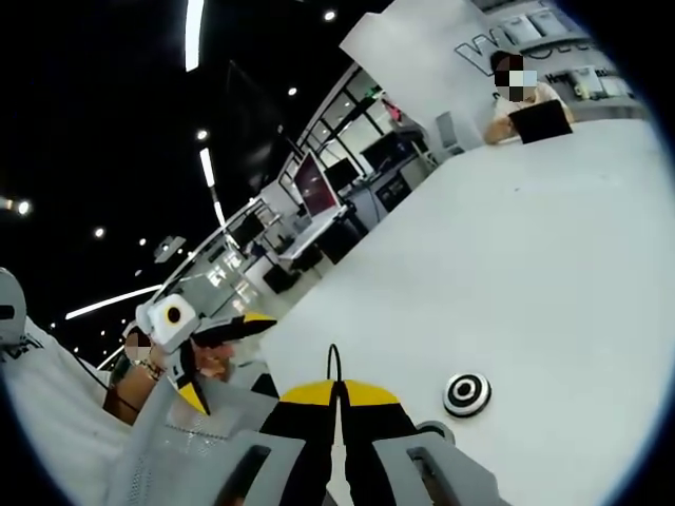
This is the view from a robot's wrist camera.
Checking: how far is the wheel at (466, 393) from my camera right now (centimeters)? 14.3 cm
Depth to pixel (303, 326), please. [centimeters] 49.4 cm
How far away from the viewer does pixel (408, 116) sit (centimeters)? 187.9 cm
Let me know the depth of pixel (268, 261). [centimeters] 347.6 cm
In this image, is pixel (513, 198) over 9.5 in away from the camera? Yes
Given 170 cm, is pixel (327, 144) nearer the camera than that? No
